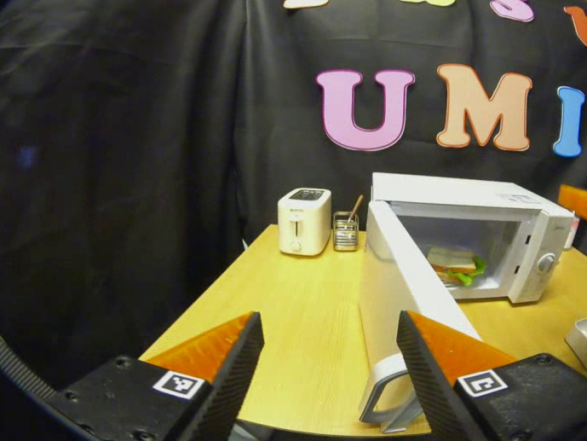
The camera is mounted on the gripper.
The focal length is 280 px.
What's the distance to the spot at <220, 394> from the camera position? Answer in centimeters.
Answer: ~7.5 cm
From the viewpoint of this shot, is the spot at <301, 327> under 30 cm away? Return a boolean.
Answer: false
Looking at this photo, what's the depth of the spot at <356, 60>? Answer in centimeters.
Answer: ~68.6 cm
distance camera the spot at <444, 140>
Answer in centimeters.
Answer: ~68.4 cm
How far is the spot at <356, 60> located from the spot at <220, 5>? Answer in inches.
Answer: ~20.4 in
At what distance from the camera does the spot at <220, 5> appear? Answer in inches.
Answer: ~23.7 in
